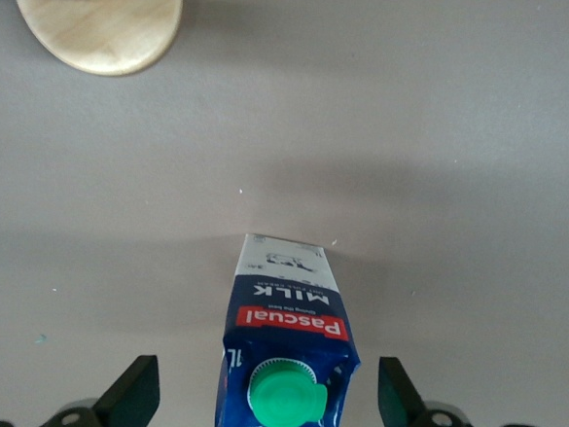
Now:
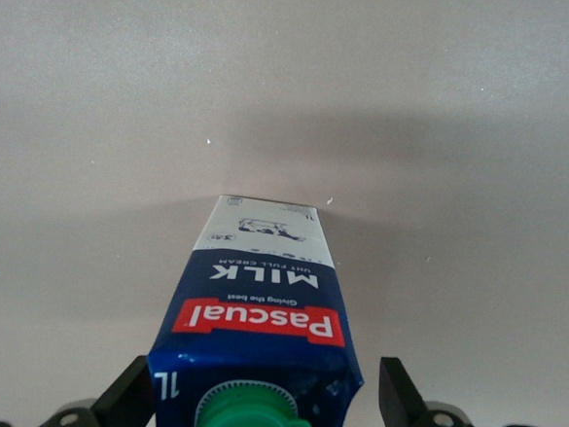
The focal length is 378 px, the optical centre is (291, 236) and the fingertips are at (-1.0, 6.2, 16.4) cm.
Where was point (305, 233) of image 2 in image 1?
[317, 267]
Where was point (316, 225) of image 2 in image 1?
[324, 260]
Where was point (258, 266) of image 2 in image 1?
[285, 287]
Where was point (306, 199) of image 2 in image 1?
[315, 240]
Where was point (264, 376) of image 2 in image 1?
[296, 356]
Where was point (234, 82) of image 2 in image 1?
[264, 146]
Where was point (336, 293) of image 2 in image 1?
[341, 308]
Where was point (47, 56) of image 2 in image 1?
[123, 122]
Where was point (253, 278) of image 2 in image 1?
[283, 295]
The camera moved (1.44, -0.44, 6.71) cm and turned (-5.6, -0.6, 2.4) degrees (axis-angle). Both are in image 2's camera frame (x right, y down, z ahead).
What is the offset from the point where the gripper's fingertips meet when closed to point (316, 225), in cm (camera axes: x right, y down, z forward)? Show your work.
In image 1: (324, 260)
Lens distortion: small
Without the rotation = (324, 260) rotated by (5.6, 0.6, -2.4) degrees = (328, 222)
Parallax in x = 328 - 316 = 12 px
Pixels from centre = 328 - 291 = 37 px
Depth = (focal length * move right - pixels from centre * move ahead) / parallax = (378 * 1.44 - 37 * 6.71) / 12 = (544.32 - 248.27) / 12 = 296.05 / 12 = 24.7 cm
Right of the camera = (x - centre x) * depth / focal length = (316 - 291) * 24.7 / 378 = 1.6 cm
Down from the camera = (y - centre y) * depth / focal length = (225 - 236) * 24.7 / 378 = -0.7 cm
From the fingertips = (right, down, depth) - fingertips = (1.6, -0.7, 24.7) - (-1.0, 6.2, 16.4) = (2.6, -6.9, 8.3) cm
Would the fingertips close on that exact spot? no
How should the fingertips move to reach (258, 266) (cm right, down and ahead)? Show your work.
In image 1: (285, 287)
Lens distortion: small
Without the rotation = (285, 287) rotated by (5.6, 0.6, -2.4) degrees = (290, 250)
Parallax in x = 290 - 258 = 32 px
Pixels from centre = 290 - 291 = -1 px
Depth = (focal length * move right - pixels from centre * move ahead) / parallax = (378 * 1.44 - (-1) * 6.71) / 32 = (544.32 - (-6.71)) / 32 = 551.03 / 32 = 17.2 cm
Right of the camera = (x - centre x) * depth / focal length = (258 - 291) * 17.2 / 378 = -1.5 cm
Down from the camera = (y - centre y) * depth / focal length = (266 - 236) * 17.2 / 378 = 1.4 cm
From the fingertips = (right, down, depth) - fingertips = (-1.5, 1.4, 17.2) - (-1.0, 6.2, 16.4) = (-0.5, -4.8, 0.8) cm
Would the fingertips close on that exact spot? no
